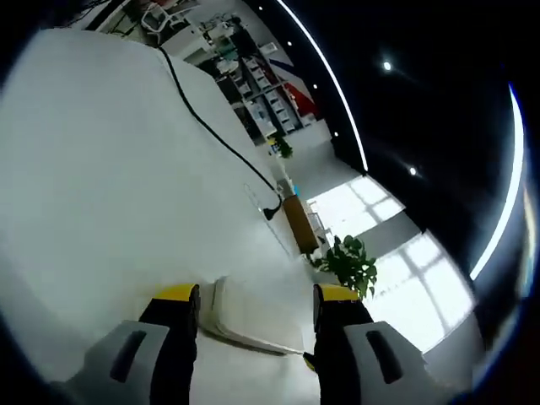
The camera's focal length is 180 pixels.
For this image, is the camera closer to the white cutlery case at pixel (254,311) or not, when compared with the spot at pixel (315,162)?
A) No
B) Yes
B

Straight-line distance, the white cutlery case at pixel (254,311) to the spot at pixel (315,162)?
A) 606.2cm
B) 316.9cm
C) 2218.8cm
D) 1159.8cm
A

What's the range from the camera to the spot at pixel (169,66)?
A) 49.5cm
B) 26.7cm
B

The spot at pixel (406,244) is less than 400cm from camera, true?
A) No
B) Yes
B

